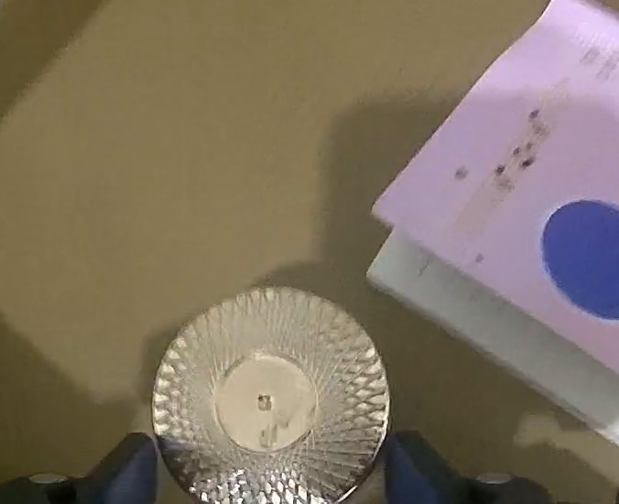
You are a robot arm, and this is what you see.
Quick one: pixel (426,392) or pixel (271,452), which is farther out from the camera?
pixel (426,392)

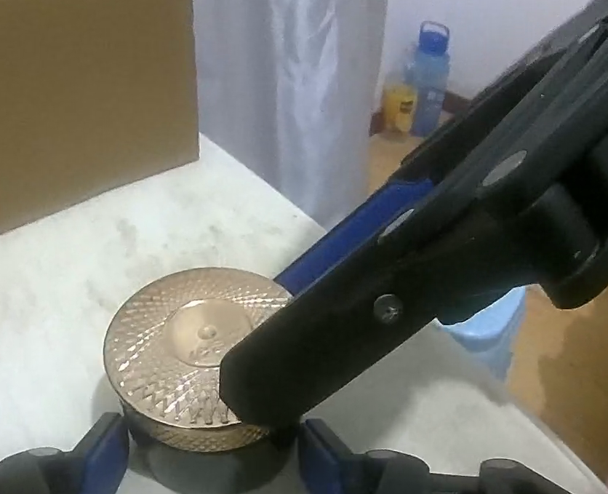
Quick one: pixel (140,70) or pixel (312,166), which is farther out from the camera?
pixel (312,166)

